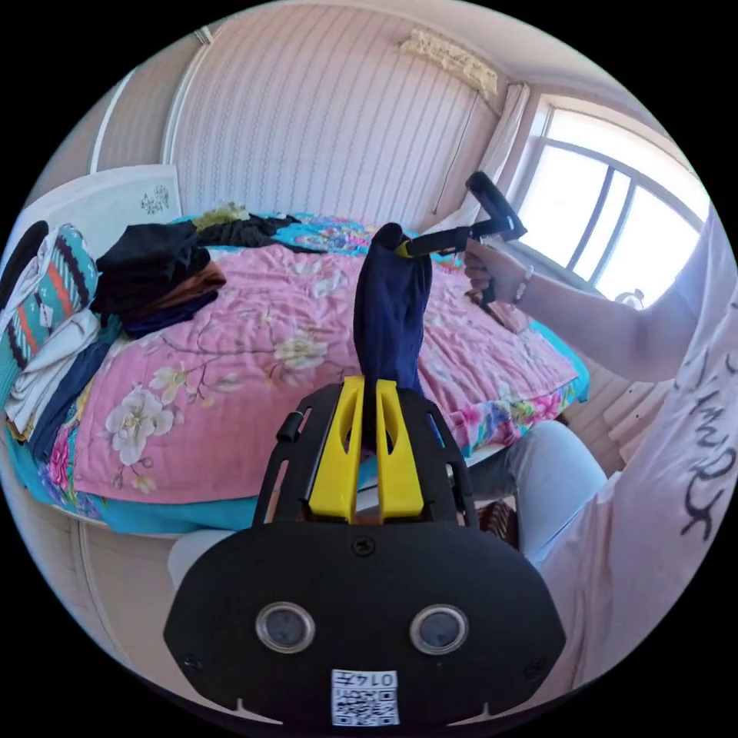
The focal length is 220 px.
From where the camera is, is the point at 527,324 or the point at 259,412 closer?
the point at 259,412

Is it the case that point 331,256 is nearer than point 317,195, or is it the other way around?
point 331,256

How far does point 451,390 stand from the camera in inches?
16.89

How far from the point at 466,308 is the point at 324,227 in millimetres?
1120

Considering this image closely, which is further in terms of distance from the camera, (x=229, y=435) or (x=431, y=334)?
(x=431, y=334)

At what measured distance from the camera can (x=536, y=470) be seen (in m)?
0.36

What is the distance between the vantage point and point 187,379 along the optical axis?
0.922 ft

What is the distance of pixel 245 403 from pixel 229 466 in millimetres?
97

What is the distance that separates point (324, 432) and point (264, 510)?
0.124 ft

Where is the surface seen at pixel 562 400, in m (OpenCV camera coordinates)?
(0.699, 0.085, 0.608)

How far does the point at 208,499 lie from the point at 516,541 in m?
0.52

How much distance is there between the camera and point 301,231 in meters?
1.11

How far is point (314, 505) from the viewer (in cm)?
6.0

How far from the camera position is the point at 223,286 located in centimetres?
48.6

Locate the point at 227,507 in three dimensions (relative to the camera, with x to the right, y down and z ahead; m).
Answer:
(-0.188, 0.171, 0.215)

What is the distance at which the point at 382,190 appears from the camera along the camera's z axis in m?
1.63

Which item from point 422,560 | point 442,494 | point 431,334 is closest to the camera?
point 422,560

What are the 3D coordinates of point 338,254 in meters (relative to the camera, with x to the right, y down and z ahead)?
(-0.149, -0.554, 0.884)

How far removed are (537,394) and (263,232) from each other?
4.607 ft

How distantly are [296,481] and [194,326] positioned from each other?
486mm

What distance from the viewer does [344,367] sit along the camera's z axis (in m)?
0.40

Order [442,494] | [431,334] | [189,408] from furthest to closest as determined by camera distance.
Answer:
[431,334] > [189,408] > [442,494]

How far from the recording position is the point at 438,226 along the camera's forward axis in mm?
1888
